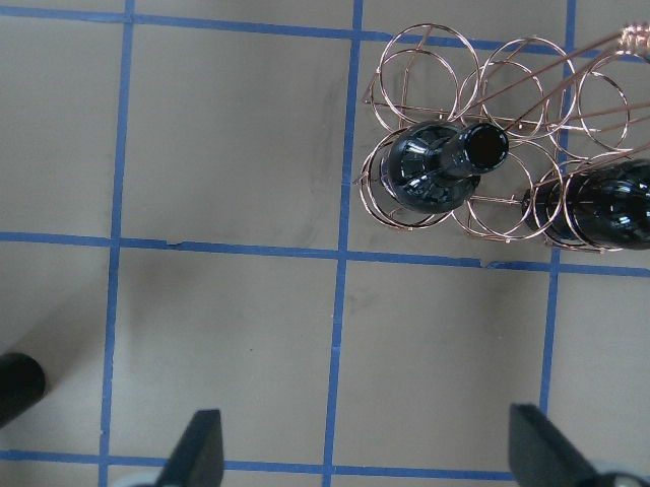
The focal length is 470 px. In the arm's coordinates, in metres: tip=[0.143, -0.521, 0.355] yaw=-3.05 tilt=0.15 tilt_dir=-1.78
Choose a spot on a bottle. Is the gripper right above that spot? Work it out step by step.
Bottle: at (437, 161)
Going straight down, the gripper lands at: (326, 305)
Offset right in the image ≈ 0.072 m
Offset up in the image ≈ 0.116 m
Image right, in the arm's axes = (cos(yaw), sin(yaw)) = (cos(-3.05), sin(-3.05)) = (-0.996, -0.091)
Image up, in the arm's axes = (-sin(yaw), cos(yaw)) = (0.091, -0.996)
Move = offset right × image right + offset up × image up = 0.072 × (-0.996, -0.091) + 0.116 × (0.091, -0.996) = (-0.061, -0.122) m
Target = tip + move = (0.143, -0.521) + (-0.061, -0.122) = (0.082, -0.643) m
Length of the move = √((-0.061)² + (-0.122)²) = 0.136 m
Lined up (within 0.02 m)? 0.136 ≥ 0.02, so no
